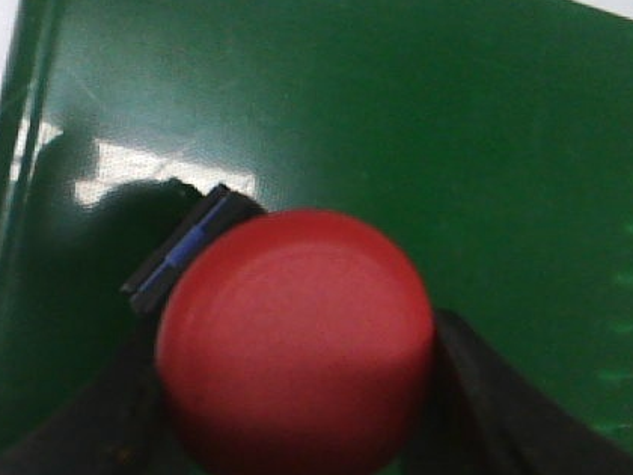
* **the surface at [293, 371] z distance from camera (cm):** 9.8
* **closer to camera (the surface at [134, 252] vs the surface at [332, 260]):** surface at [332, 260]
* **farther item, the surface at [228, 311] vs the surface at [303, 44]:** surface at [303, 44]
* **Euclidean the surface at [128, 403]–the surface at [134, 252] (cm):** 9.8
